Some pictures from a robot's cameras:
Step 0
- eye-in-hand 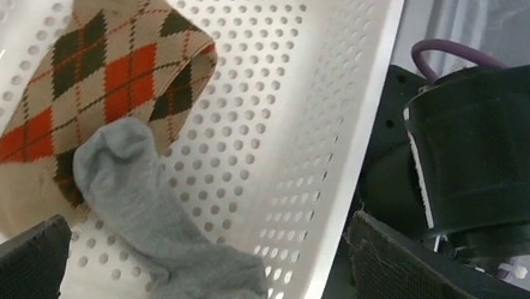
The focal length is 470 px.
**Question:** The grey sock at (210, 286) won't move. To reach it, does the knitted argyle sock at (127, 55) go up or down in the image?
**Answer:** down

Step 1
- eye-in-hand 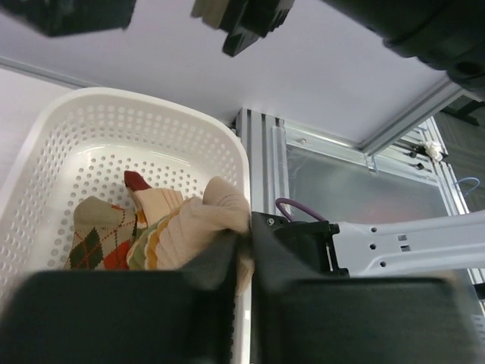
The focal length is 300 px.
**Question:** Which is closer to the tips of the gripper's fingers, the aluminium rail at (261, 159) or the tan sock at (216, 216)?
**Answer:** tan sock

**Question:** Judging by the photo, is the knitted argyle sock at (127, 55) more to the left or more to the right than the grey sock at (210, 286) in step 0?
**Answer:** left

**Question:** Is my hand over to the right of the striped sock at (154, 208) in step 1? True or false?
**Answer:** true

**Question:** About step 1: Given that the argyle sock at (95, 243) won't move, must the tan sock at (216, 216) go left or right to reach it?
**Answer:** left

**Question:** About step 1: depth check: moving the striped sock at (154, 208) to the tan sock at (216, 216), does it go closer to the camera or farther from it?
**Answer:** closer

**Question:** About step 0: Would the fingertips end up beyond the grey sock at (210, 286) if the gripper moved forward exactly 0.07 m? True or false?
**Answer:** true

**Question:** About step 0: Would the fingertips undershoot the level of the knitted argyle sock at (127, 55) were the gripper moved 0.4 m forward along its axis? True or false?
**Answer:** false

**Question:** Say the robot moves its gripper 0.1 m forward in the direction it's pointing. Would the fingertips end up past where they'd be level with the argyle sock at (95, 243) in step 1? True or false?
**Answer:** true

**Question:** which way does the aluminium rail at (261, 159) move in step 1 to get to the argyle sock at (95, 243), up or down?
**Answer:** down

